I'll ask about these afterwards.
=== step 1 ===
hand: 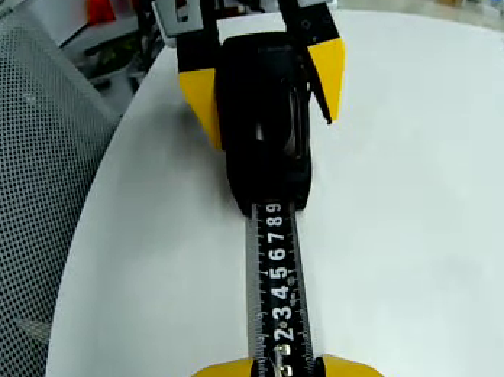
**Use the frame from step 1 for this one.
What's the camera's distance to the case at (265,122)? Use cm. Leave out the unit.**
14.9

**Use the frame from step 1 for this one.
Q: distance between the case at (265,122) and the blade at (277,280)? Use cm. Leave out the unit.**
7.6

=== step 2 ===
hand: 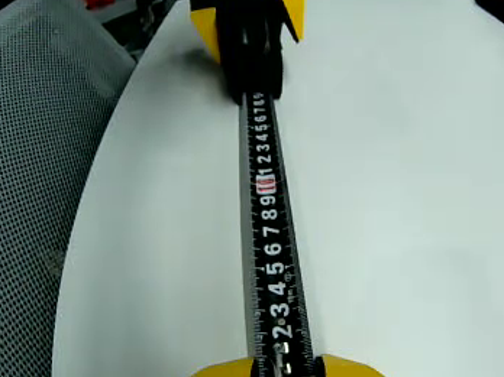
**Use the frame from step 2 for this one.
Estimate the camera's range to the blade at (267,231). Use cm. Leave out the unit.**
15.0

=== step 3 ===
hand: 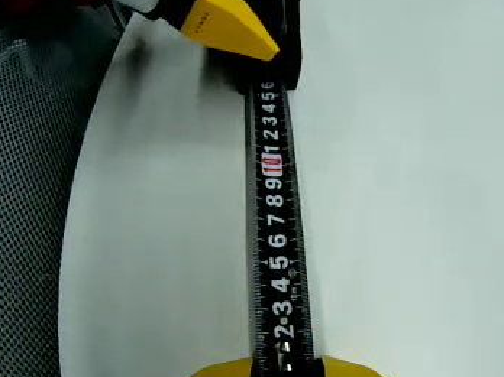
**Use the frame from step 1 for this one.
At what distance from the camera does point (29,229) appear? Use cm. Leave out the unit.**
18.3

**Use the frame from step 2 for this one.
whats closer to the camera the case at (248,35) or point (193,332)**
point (193,332)

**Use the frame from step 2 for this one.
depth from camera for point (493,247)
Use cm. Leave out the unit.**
13.4

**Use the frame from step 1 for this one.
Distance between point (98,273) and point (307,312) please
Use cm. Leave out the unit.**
12.2

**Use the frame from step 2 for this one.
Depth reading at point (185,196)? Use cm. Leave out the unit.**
18.7

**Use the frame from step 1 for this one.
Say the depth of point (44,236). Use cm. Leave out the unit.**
19.2

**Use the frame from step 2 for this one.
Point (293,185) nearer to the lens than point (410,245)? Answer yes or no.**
no

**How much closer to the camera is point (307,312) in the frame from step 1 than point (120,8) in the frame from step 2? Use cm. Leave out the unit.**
86.7

